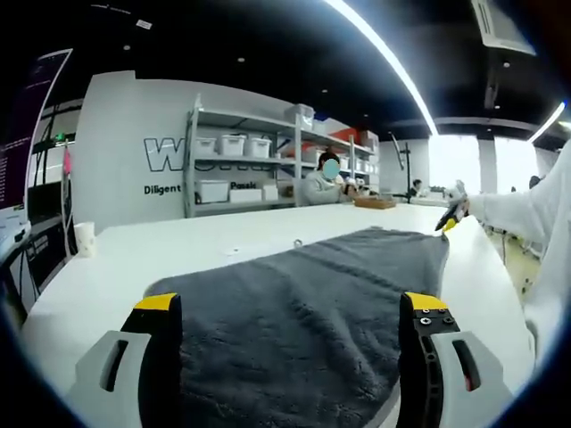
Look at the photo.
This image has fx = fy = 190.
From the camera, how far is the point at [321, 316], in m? Estimated at 0.20 m.
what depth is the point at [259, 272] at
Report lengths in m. The camera is 0.32 m from the point at [259, 272].
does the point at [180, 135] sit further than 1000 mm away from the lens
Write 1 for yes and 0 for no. 1
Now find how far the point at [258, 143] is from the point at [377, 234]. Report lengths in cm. 207 cm
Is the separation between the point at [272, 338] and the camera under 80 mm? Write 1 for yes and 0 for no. 0
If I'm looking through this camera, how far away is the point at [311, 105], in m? Its depth is about 3.52 m.
